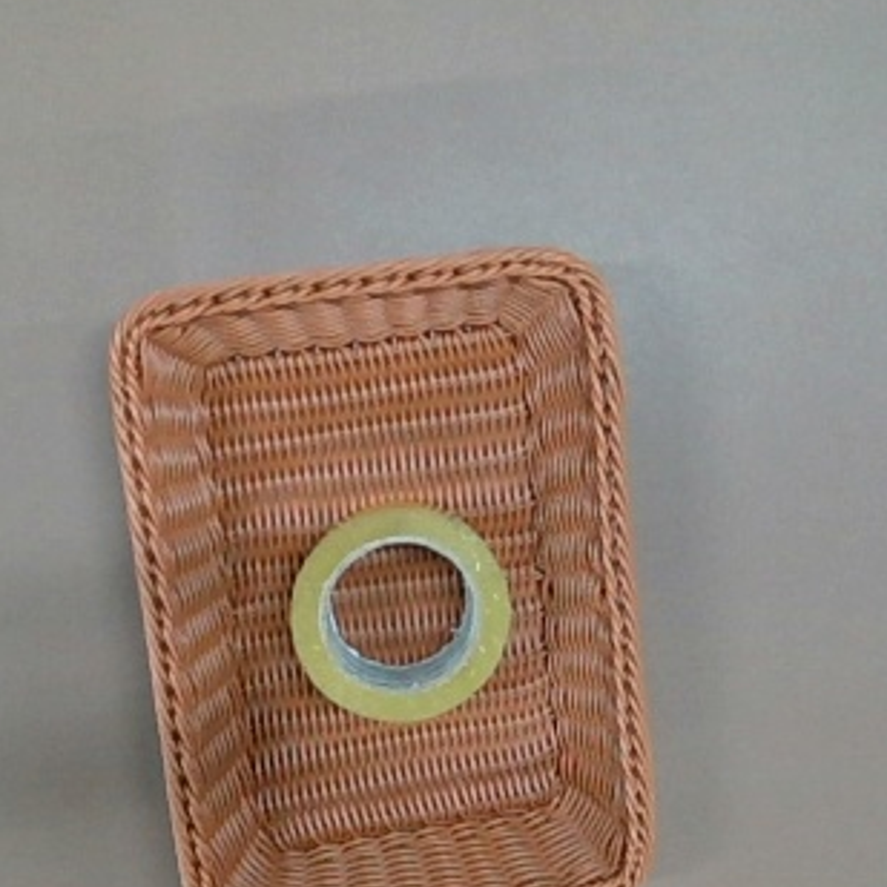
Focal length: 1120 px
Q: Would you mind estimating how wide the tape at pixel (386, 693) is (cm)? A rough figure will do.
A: approximately 11 cm
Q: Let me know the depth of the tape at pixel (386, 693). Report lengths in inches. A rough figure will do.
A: approximately 23 in
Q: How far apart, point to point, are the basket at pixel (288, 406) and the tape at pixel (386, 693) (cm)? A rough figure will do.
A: approximately 16 cm
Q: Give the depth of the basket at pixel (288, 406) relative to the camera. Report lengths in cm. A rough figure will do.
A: approximately 59 cm
